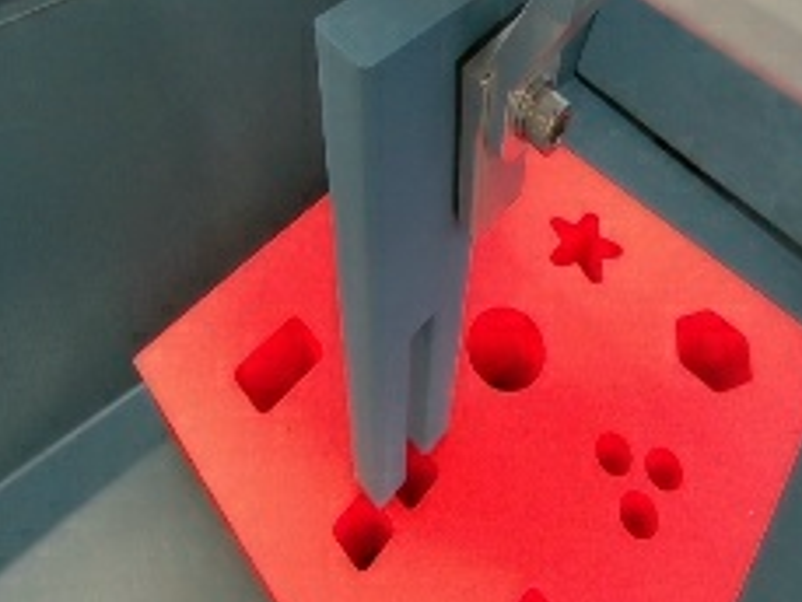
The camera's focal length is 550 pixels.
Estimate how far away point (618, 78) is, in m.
0.418
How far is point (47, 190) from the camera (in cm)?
23.8
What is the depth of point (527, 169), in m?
0.308
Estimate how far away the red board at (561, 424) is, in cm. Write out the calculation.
Real size ≈ 24.1 cm
Edges: (273, 599), (765, 301)
Apparent size = sqrt((765 - 273)^2 + (599 - 301)^2) = 575 px
Depth = focal length * real size / apparent size = 550 * 24.1 / 575 = 23.1 cm
